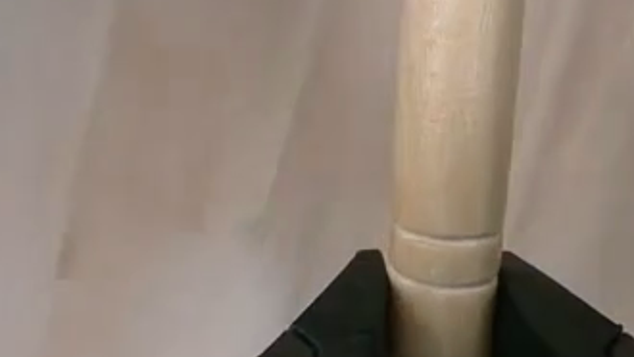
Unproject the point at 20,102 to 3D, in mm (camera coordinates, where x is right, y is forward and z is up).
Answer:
(-64, 143, 17)

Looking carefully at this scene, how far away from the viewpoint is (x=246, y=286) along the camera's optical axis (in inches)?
6.23

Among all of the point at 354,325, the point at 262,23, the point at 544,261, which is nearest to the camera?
the point at 354,325

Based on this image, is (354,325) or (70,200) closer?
(354,325)

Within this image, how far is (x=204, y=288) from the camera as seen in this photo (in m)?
0.16

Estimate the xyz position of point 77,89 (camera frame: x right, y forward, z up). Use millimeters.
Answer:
(-52, 144, 20)

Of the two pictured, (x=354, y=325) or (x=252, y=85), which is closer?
(x=354, y=325)

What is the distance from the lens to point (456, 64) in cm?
7.6

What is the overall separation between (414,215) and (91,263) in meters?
0.10

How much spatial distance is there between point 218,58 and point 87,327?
7.2 centimetres

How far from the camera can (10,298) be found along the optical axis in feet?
0.50

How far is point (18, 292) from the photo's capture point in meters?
0.15

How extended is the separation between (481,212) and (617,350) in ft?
0.08

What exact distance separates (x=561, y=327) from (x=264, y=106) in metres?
0.09

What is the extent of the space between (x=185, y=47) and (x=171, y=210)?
0.125 feet

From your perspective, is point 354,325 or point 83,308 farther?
point 83,308

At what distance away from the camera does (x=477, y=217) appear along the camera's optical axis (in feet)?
0.26

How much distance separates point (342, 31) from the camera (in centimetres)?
14.7

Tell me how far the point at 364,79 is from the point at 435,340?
0.262ft

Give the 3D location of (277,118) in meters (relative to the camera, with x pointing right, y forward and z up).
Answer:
(-0.009, 0.150, 0.014)

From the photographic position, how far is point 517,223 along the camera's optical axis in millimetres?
162

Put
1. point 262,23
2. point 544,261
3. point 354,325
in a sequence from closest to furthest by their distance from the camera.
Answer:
point 354,325, point 262,23, point 544,261

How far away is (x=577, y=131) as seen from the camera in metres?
0.16
